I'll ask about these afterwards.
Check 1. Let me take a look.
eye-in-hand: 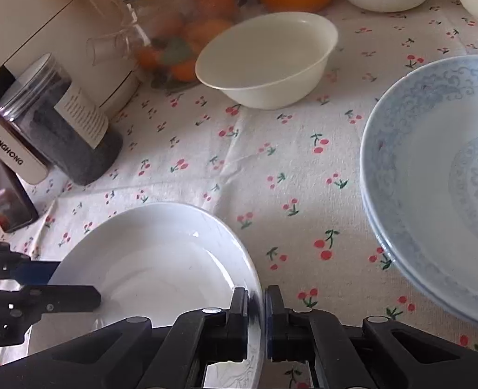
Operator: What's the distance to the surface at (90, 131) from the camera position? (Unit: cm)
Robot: 28.8 cm.
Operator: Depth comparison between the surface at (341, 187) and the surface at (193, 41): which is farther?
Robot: The surface at (193, 41).
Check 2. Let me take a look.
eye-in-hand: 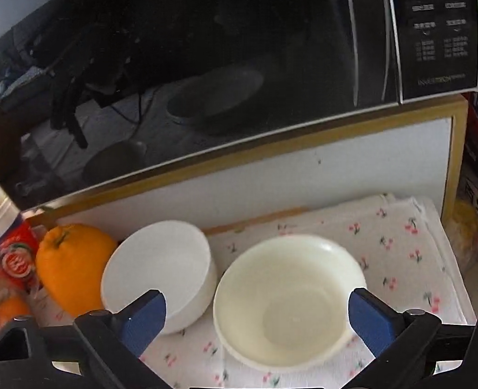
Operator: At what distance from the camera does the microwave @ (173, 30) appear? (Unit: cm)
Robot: 20.5 cm.
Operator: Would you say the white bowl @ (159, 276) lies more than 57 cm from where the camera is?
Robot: No.
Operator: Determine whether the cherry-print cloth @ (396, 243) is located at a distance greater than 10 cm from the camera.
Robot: Yes.
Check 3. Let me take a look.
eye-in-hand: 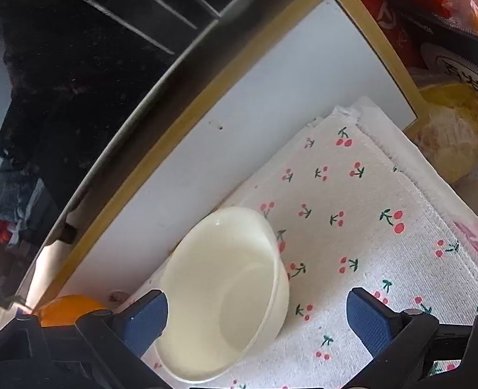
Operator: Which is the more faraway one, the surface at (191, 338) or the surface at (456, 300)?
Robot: The surface at (191, 338).
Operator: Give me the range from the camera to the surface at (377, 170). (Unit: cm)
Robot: 19.5 cm.
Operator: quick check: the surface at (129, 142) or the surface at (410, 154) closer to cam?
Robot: The surface at (410, 154).
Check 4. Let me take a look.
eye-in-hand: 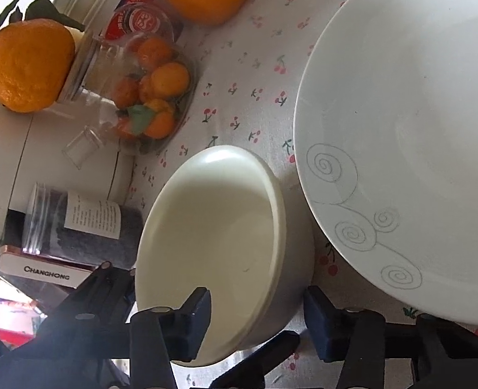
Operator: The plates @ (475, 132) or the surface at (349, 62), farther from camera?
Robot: The surface at (349, 62).
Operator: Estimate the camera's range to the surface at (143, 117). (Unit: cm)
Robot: 31.8 cm.
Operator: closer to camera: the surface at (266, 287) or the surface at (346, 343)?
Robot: The surface at (346, 343).
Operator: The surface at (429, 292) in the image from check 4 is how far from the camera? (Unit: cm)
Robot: 9.6 cm.
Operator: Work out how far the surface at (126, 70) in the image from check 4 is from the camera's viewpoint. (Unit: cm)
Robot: 31.3 cm.
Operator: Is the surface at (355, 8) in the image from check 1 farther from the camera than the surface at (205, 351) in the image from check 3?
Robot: Yes.
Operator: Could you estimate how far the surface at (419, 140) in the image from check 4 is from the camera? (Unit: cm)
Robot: 13.7 cm.
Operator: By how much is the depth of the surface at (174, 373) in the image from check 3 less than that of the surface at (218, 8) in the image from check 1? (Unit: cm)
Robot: 13.2 cm.
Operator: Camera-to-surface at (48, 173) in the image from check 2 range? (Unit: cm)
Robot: 26.9 cm.
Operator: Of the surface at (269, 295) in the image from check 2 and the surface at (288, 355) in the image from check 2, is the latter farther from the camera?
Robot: No.
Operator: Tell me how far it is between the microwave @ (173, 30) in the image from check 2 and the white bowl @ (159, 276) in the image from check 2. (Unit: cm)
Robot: 21.6 cm.
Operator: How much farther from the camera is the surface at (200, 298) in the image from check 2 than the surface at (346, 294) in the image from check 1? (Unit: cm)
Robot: 10.5 cm.
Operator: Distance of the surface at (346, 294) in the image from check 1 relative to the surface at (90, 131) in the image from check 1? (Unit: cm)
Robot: 25.0 cm.
